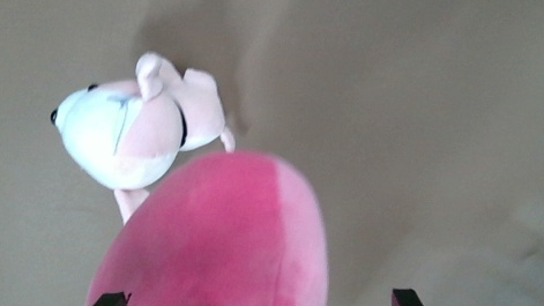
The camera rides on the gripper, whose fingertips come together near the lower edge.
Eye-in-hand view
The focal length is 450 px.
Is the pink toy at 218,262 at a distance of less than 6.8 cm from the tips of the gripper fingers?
Yes.
